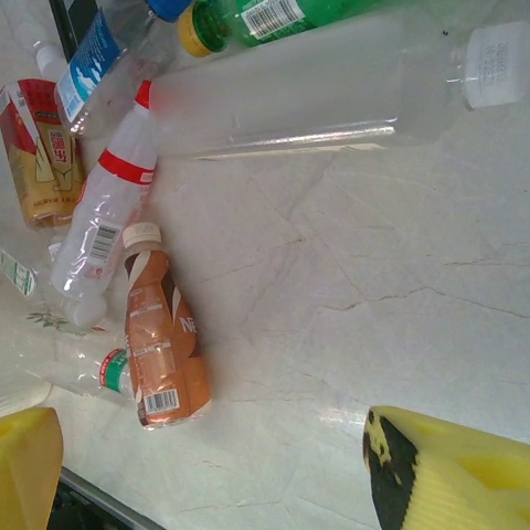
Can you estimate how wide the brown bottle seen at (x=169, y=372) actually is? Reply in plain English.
The brown bottle seen at (x=169, y=372): about 0.052 meters.
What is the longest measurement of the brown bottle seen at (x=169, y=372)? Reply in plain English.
Estimated 0.162 meters.
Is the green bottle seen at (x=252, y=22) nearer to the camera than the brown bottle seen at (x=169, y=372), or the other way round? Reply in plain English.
It's the green bottle.
